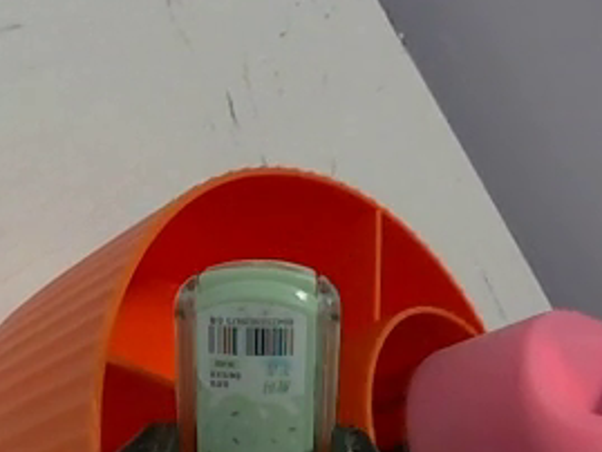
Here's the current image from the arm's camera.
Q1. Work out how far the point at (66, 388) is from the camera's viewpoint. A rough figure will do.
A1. Along the camera's viewing axis, the point at (66, 388) is 6 inches out.

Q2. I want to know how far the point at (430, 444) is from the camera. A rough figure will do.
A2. The point at (430, 444) appears at a camera distance of 6 inches.

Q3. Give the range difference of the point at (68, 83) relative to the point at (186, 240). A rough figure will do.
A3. Behind the point at (186, 240), at a greater camera distance, sits the point at (68, 83), by 3 inches.

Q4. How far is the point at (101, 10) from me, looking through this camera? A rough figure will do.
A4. In this image, the depth of the point at (101, 10) is roughly 13 inches.

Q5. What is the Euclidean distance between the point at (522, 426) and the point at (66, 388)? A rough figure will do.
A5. The distance from the point at (522, 426) to the point at (66, 388) is 3 inches.

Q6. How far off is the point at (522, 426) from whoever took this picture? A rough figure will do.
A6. From where the picture was taken, the point at (522, 426) is about 6 inches away.

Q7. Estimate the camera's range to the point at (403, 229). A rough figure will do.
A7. Relative to the camera, the point at (403, 229) sits at a depth of 9 inches.

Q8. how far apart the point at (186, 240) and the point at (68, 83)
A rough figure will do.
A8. The distance from the point at (186, 240) to the point at (68, 83) is 4 inches.

